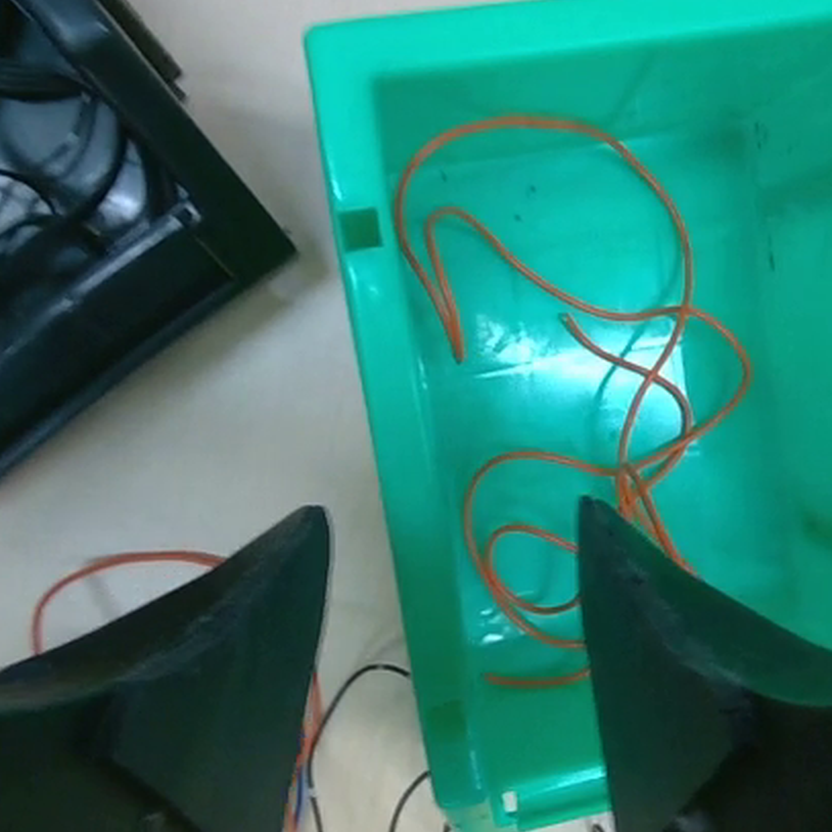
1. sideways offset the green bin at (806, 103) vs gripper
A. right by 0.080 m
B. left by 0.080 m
A
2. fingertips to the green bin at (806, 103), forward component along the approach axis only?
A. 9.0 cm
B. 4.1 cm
A
